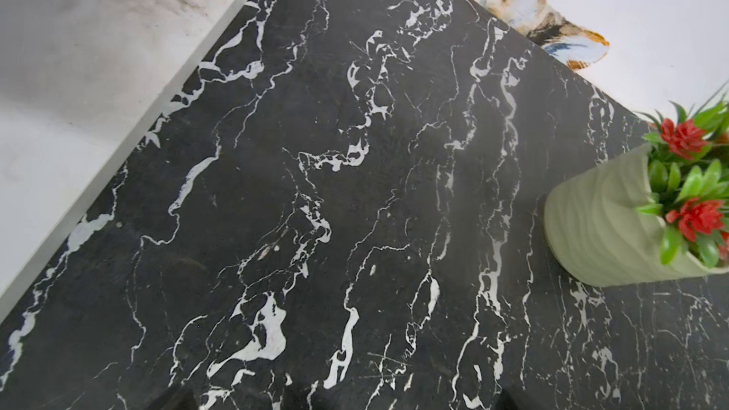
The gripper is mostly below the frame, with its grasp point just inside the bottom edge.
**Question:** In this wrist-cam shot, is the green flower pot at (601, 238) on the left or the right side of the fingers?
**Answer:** right

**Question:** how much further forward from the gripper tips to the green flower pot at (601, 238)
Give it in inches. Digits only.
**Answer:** 6.2

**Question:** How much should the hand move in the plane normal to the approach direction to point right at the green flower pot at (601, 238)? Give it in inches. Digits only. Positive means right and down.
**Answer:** 8.0, 1.4

